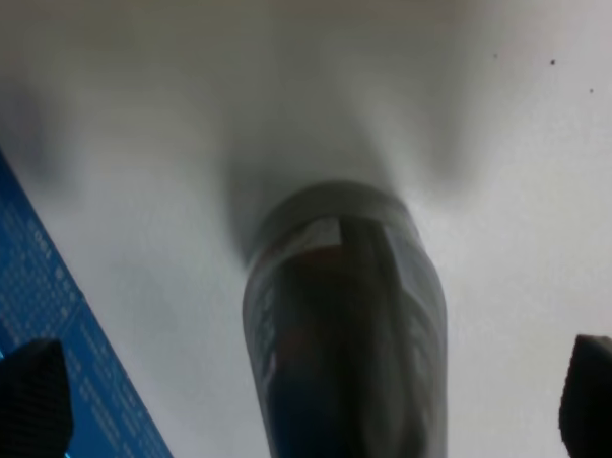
<question>How far into the scene is point column 93, row 418, counting from the camera? Tell me briefly.</question>
<answer>156 millimeters.</answer>
<question>Report the depth value at point column 127, row 284. Tell me briefly.</question>
<answer>Depth: 170 millimeters.</answer>
<question>Compute the norm of the vector from point column 127, row 284 to point column 128, row 6. Tell me briefly.</question>
<answer>About 73 millimeters.</answer>
<question>What's the spatial distance between point column 603, row 47 and point column 378, row 137? Answer in a sentence.</question>
<answer>It comes to 57 millimeters.</answer>
<question>Tell me how far into the scene point column 16, row 440 sits, measured from the camera. Answer in a sentence.</question>
<answer>Point column 16, row 440 sits about 94 millimeters away.</answer>
